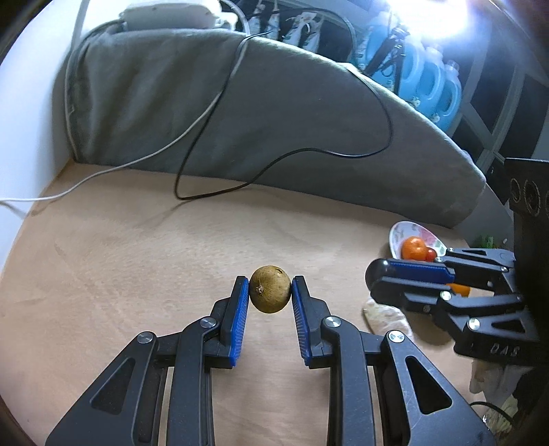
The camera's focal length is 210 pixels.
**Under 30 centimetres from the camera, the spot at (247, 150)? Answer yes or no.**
Yes

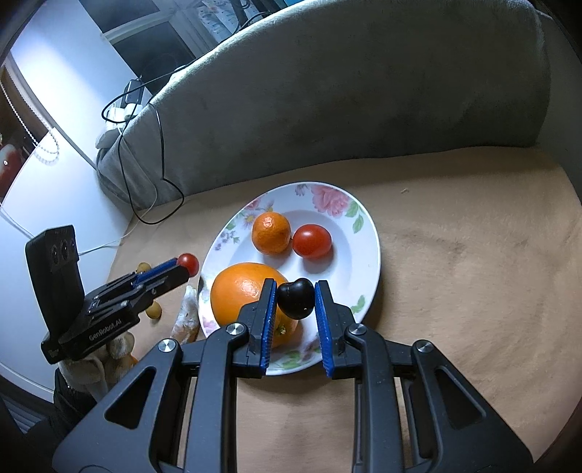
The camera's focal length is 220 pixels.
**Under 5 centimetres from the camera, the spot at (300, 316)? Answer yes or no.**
No

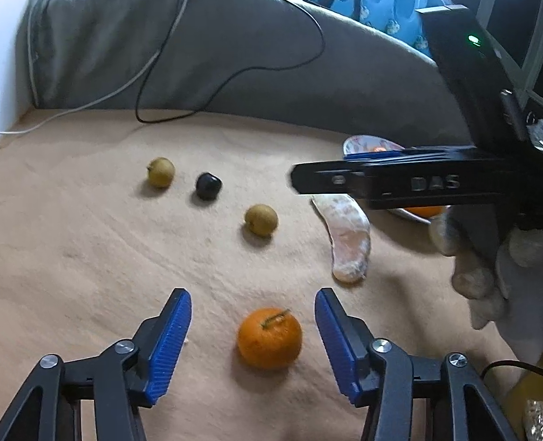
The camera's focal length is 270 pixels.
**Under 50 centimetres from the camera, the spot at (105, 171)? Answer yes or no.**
Yes

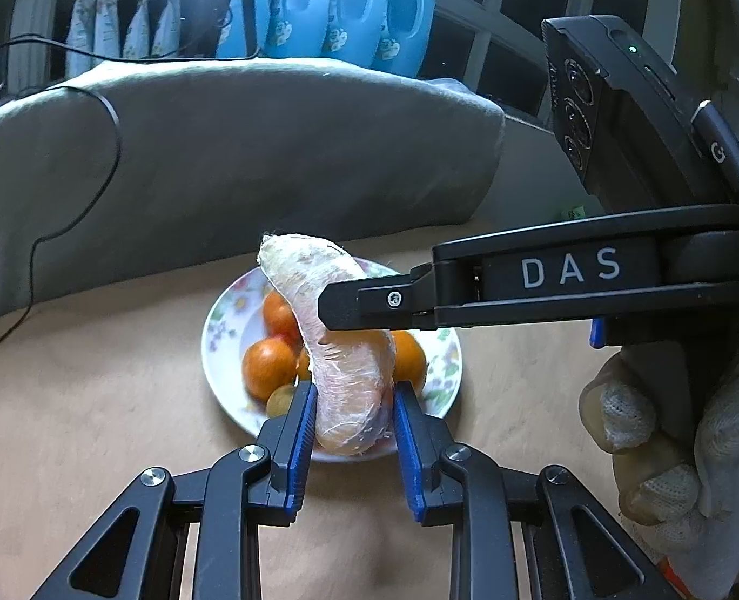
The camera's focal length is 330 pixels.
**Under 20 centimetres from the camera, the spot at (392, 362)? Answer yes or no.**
Yes

